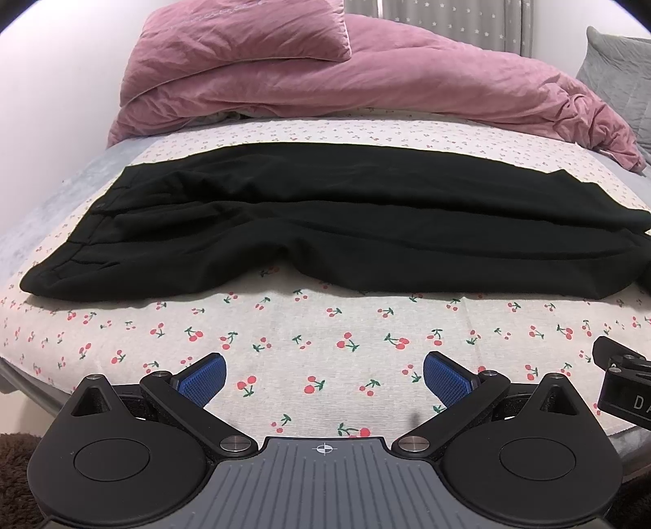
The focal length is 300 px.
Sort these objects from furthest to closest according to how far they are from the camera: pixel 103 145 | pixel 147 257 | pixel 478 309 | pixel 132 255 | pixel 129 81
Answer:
pixel 103 145
pixel 129 81
pixel 132 255
pixel 147 257
pixel 478 309

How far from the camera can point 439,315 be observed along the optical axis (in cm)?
22.0

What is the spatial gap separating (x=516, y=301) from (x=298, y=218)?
21.9cm

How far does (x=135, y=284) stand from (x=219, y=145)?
1.353ft

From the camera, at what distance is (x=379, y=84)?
0.577 m

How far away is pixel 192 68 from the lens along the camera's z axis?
1.862ft

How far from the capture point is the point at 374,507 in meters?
0.043

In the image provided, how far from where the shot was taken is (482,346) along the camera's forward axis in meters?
0.194

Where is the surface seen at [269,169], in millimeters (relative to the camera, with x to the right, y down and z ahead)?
(-73, -143, 368)

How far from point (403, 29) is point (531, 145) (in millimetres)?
479

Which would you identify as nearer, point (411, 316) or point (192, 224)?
point (411, 316)

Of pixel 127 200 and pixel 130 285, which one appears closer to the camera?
pixel 130 285

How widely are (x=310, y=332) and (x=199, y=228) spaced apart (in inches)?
7.17

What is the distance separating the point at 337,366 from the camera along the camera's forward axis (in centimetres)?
19.4

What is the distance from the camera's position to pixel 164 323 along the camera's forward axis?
225mm

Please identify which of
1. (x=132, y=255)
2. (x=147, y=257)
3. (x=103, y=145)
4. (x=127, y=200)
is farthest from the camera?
(x=103, y=145)

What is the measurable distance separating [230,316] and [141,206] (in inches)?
9.94

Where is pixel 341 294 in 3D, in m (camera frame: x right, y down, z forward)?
(0.012, 0.011, 0.243)

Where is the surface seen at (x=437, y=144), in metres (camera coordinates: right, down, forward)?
(0.206, -0.253, 0.497)

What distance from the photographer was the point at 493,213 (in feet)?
1.004

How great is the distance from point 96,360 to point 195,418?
192 millimetres

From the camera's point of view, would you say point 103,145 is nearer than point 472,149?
No

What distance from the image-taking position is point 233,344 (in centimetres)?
21.1
